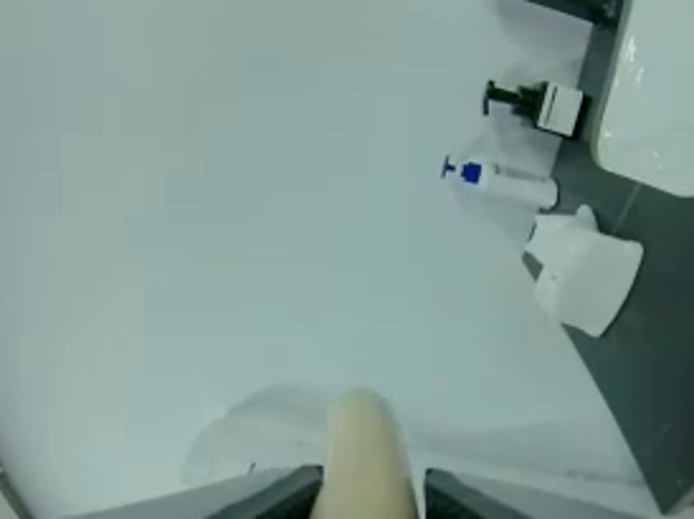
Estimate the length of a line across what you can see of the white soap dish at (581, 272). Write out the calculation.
Physical span ≈ 8.7 cm
Edges: (544, 309), (602, 231)
Apparent span = √((602 - 544)² + (309 - 231)²) = 97 px
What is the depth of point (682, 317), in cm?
23.2
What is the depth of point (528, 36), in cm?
48.2
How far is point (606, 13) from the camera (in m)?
0.39
